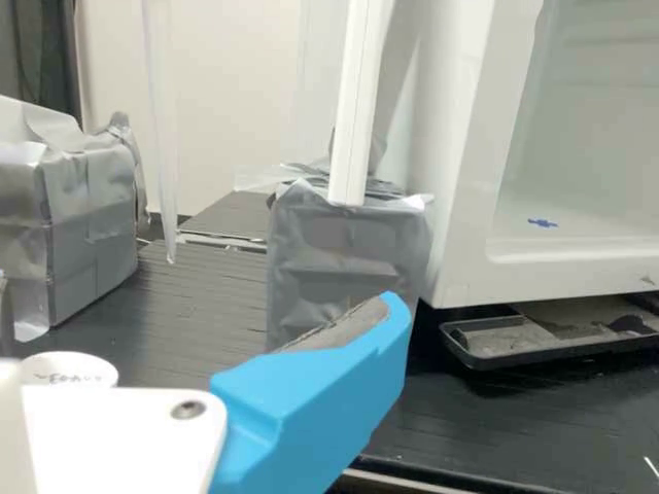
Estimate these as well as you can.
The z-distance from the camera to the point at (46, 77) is 107.8cm.
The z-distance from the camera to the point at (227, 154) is 116.2cm.
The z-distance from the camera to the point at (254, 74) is 108.7cm.
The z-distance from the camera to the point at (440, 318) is 31.2cm.
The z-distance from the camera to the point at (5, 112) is 32.1cm.
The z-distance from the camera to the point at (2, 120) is 31.8cm.
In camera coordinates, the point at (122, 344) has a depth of 29.9cm.
